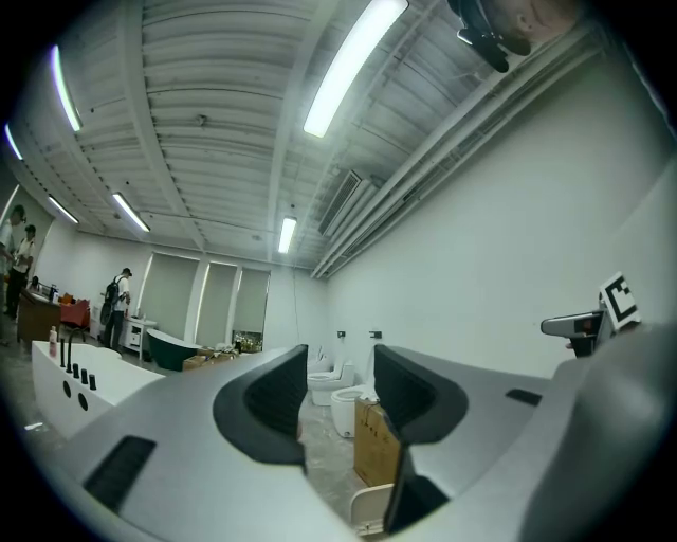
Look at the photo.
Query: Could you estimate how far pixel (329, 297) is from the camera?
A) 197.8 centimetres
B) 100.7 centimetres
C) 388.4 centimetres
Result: C)
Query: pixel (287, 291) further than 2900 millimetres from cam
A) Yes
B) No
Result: A)
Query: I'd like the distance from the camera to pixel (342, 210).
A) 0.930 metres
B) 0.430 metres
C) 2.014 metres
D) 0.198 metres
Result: C)
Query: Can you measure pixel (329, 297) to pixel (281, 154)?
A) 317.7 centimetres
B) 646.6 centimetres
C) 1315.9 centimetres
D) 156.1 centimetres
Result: A)
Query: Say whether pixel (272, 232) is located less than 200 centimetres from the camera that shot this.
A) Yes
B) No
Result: B)
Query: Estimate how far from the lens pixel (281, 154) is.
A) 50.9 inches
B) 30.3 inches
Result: A)
